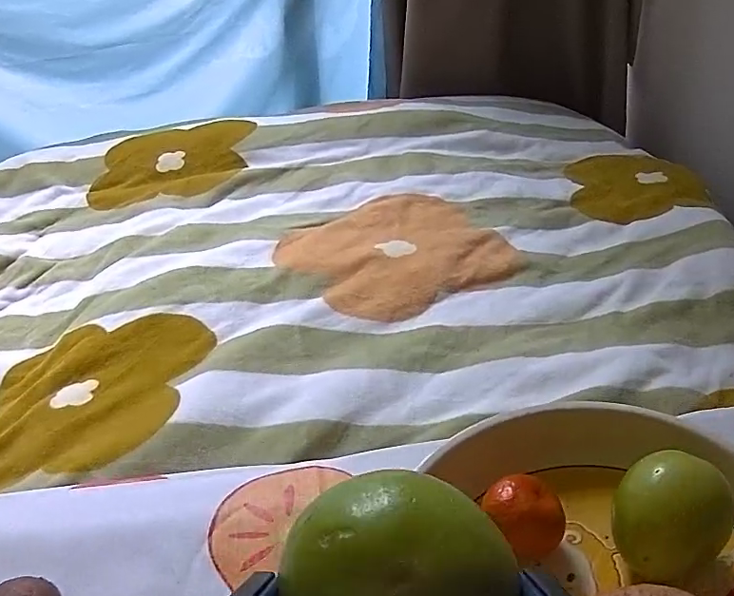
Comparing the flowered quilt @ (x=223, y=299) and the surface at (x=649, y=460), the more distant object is the flowered quilt @ (x=223, y=299).
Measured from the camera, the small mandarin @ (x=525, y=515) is 10.8 inches away.
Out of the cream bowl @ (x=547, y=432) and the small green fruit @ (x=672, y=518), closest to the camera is the small green fruit.
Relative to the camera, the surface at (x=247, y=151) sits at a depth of 43.8 inches.
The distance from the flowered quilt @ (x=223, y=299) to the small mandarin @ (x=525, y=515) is 22.3 inches.
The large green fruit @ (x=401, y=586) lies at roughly 4.6 inches from the camera.
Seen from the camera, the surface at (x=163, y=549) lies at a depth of 12.2 inches.
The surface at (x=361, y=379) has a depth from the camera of 26.4 inches.
